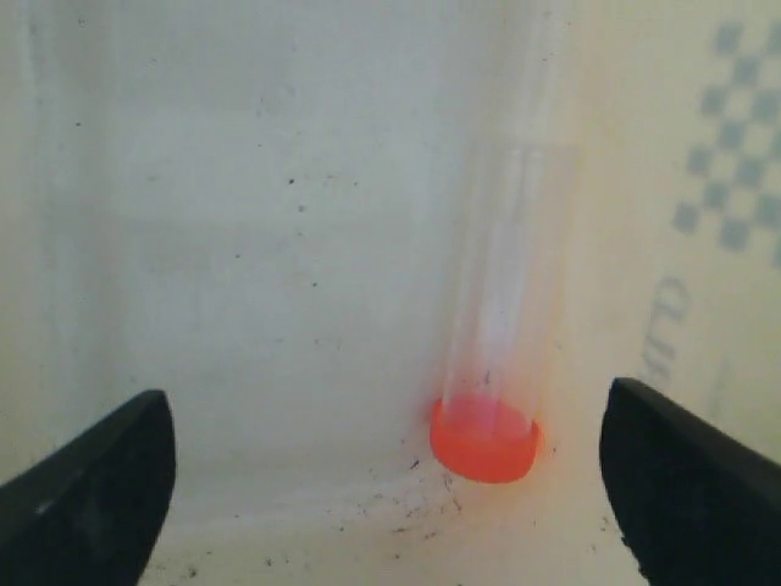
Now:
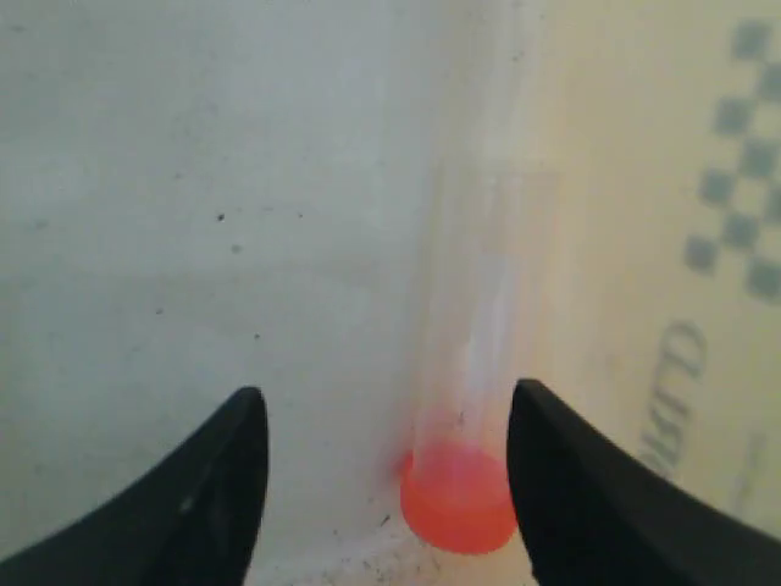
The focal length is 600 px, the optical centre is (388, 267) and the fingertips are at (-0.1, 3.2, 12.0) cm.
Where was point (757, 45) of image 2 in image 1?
[733, 42]
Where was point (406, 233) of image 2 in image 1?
[445, 203]
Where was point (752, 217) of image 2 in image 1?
[726, 185]
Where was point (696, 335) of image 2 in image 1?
[681, 286]
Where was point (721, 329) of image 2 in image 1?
[701, 279]
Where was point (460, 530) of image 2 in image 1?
[480, 462]
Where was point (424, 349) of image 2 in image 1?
[455, 303]
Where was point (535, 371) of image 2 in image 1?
[549, 326]
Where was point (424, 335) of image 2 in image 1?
[455, 291]
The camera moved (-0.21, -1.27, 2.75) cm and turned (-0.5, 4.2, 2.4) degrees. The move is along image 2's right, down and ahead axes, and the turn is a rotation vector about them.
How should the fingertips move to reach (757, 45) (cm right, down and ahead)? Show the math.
In image 1: (733, 42)
Lens distortion: small
Without the rotation = (733, 42) rotated by (0.5, -4.2, -2.4) degrees = (668, 32)
Shift in x = 668 - 757 = -89 px
Pixels from centre = 668 - 388 = 280 px
Depth = (focal length · move right - pixels from centre · move ahead) / shift = (600 · (-0.21) - 280 · 2.75) / (-89) = (-126 - 770) / (-89) = -896 / (-89) = 10.1 cm
Right of the camera = (x - centre x) · depth / focal length = (757 - 388) · 10.1 / 600 = 6.2 cm
Down from the camera = (y - centre y) · depth / focal length = (45 - 267) · 10.1 / 600 = -3.7 cm
Offset = (right, down, depth) - fingertips = (6.2, -3.7, 10.1) - (-0.1, 3.2, 12.0) = (6.3, -6.9, -1.9) cm
Between the fingers? no
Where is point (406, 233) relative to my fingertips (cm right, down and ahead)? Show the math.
In image 1: (445, 203)
Lens distortion: small
Without the rotation = (445, 203) rotated by (0.5, -4.2, -2.4) degrees = (398, 197)
Shift in y = 197 - 233 = -36 px
Pixels from centre = 197 - 267 = -70 px
Depth = (focal length · move down - pixels from centre · move ahead) / shift = (600 · (-1.27) - (-70) · 2.75) / (-36) = (-762 - (-192.5)) / (-36) = -569.5 / (-36) = 15.8 cm
Right of the camera = (x - centre x) · depth / focal length = (406 - 388) · 15.8 / 600 = 0.5 cm
Down from the camera = (y - centre y) · depth / focal length = (233 - 267) · 15.8 / 600 = -0.9 cm
Offset = (right, down, depth) - fingertips = (0.5, -0.9, 15.8) - (-0.1, 3.2, 12.0) = (0.6, -4.1, 3.8) cm
Between the fingers? no
